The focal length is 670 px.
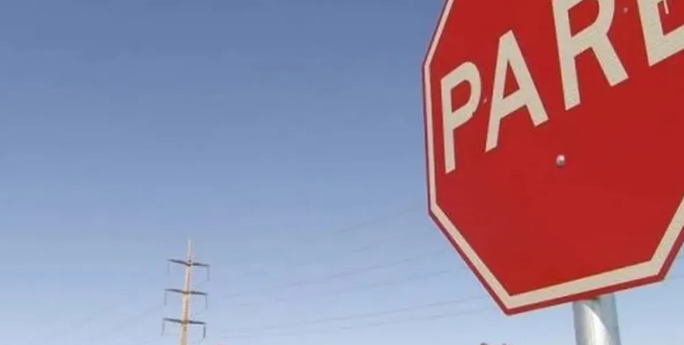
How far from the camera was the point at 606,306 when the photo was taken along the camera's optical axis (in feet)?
4.26

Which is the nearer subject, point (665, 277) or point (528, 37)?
point (665, 277)

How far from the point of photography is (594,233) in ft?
4.29

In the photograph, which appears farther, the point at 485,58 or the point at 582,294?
the point at 485,58

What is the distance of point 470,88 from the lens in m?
1.81

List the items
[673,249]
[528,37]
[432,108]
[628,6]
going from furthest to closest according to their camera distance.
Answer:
1. [432,108]
2. [528,37]
3. [628,6]
4. [673,249]

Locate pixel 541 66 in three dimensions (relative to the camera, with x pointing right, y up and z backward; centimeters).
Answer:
(46, 25, -155)

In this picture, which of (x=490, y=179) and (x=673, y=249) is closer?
(x=673, y=249)

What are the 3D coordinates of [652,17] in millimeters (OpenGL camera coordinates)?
(597, 298, -1279)

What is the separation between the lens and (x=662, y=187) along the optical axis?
118 cm

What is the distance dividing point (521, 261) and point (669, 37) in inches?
21.6

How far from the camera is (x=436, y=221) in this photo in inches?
71.4

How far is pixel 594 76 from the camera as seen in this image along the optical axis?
139 cm

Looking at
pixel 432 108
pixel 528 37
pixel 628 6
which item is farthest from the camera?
pixel 432 108

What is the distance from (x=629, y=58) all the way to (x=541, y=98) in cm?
25

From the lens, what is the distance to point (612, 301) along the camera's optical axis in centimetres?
130

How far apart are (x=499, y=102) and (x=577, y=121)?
28cm

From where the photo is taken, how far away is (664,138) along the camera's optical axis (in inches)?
46.9

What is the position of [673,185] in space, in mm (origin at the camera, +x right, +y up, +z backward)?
(572, -23, -1154)

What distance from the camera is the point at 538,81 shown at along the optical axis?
1546 millimetres

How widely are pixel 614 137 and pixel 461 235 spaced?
50 centimetres

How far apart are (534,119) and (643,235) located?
1.38ft

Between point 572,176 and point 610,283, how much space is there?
0.81ft
